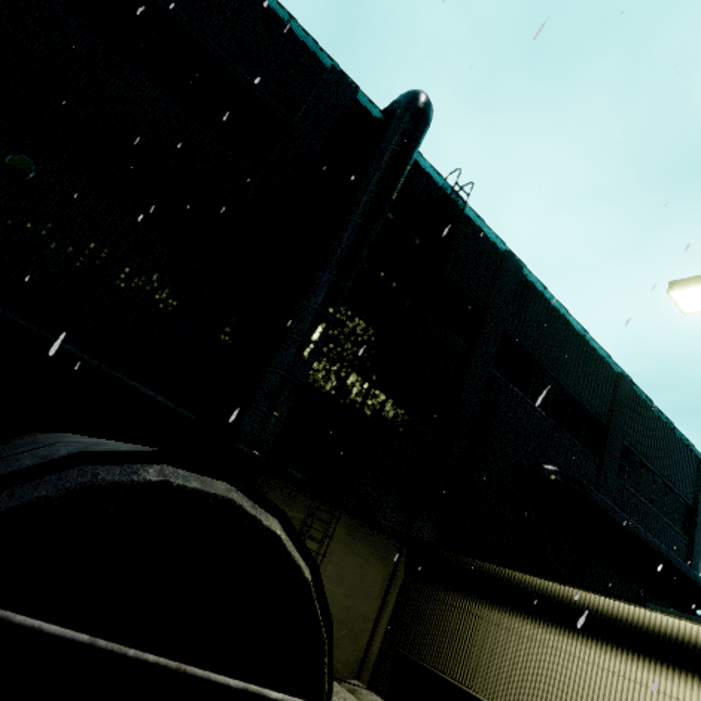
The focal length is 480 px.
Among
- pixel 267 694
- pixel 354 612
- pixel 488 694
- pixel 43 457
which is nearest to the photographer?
pixel 267 694

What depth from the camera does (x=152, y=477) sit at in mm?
1868

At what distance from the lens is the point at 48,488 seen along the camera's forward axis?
1.68 meters

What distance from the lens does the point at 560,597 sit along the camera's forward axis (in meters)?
9.09

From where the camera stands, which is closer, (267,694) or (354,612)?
(267,694)

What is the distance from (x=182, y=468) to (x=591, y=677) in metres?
9.13

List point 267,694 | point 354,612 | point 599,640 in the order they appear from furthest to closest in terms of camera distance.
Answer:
point 354,612 > point 599,640 > point 267,694

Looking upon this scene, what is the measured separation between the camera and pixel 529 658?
888 cm

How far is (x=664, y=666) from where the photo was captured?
7.42 m

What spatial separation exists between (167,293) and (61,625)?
260 inches

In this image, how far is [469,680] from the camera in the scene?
943cm

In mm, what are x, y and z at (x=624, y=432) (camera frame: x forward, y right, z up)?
(19396, 10921, -3313)

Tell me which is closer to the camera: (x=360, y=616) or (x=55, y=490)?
(x=55, y=490)

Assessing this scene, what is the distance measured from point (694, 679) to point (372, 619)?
6705mm

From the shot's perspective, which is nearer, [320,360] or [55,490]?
[55,490]

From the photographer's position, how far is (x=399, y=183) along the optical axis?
39.9 ft

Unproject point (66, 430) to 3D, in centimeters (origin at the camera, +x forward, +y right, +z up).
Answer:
(845, -518, -147)

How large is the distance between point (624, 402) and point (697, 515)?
7700 mm

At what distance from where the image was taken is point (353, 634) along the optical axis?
11317mm

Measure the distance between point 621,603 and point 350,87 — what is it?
1347 cm

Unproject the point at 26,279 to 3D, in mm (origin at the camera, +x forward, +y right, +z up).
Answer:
(7673, -5345, 1163)

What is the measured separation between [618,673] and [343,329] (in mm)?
8652

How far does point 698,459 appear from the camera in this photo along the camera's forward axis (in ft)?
77.1
